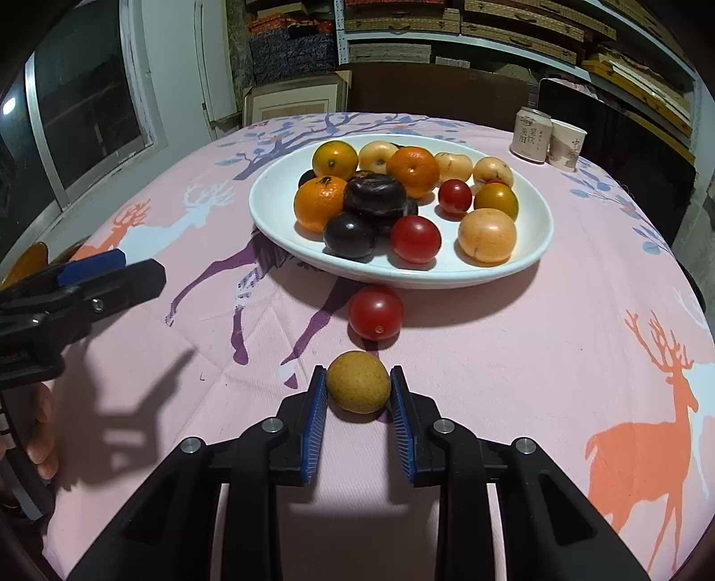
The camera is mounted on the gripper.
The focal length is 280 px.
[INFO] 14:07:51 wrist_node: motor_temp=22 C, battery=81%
Distance from camera: which is greater, the red fruit at (376, 313) or the spot at (343, 497)?
=> The red fruit at (376, 313).
Is it the speckled yellow-brown fruit at (357, 388) or the plain white plate at (532, 250) that's farther from the camera?
=> The plain white plate.
Say the depth of the worktop at (513, 358).
=> 13.6 centimeters.
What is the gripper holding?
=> It is holding a small, round, yellow-brown fruit between its jaws.
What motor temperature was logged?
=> 22 C
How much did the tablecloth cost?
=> Can't tell from the photo
Estimate the distance that separates the plain white plate at (532, 250) and the worktop at (513, 358).
=> 6.9 centimeters.
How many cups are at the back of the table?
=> Two cups
